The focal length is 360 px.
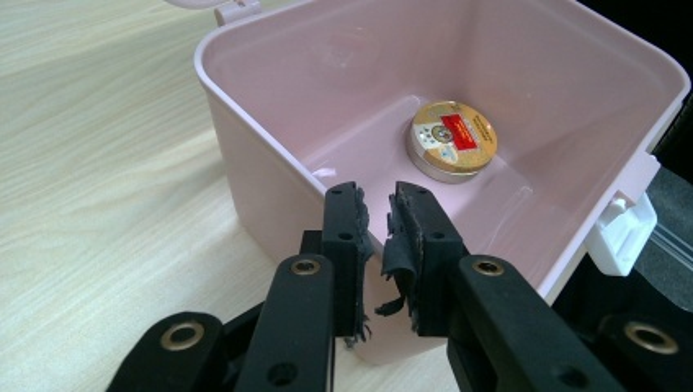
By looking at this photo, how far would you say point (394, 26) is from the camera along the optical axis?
244mm

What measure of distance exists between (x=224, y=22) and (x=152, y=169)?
14.3cm

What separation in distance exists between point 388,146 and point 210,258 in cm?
16.3

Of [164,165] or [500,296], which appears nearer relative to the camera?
[500,296]

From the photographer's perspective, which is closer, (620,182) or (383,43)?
(620,182)

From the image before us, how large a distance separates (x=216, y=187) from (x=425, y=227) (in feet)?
0.67

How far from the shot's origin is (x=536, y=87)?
0.26 meters

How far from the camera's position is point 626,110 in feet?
0.71

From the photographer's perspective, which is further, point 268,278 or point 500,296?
point 268,278

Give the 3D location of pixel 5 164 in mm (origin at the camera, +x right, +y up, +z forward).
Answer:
(-230, 22, 238)

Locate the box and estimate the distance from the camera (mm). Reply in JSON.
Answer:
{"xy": [245, 191], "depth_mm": 188}

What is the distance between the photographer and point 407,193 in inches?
4.01

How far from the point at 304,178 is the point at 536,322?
6.8 centimetres

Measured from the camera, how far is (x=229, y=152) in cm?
16.8

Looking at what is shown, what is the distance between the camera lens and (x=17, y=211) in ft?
0.73

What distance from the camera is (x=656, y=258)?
1195 mm

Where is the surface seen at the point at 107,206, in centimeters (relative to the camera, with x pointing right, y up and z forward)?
(-15.9, -0.7, 23.3)

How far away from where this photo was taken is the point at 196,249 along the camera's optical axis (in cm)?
22.8
